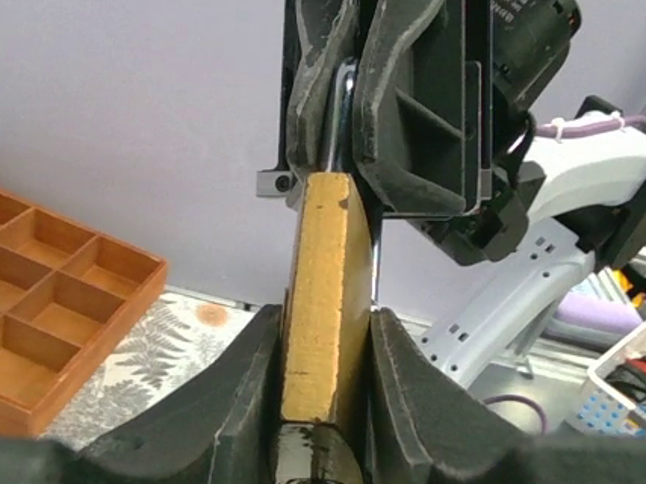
- the spot at pixel (218, 12) distance to camera: 69 centimeters.
- distance between the spot at pixel (35, 9) and the spot at pixel (8, 313): 32 centimeters.
- the spot at pixel (627, 224) ↔ the spot at pixel (211, 350) distance: 45 centimeters.
- estimated 3D distance, the spot at pixel (530, 207) to the spot at pixel (598, 244): 15 centimeters.
- measured depth of the spot at pixel (530, 207): 41 centimeters.
- the spot at pixel (598, 244) distance from viewpoint: 52 centimeters.
- range to the spot at pixel (211, 350): 73 centimeters.
- viewer distance to the spot at pixel (8, 313): 62 centimeters.
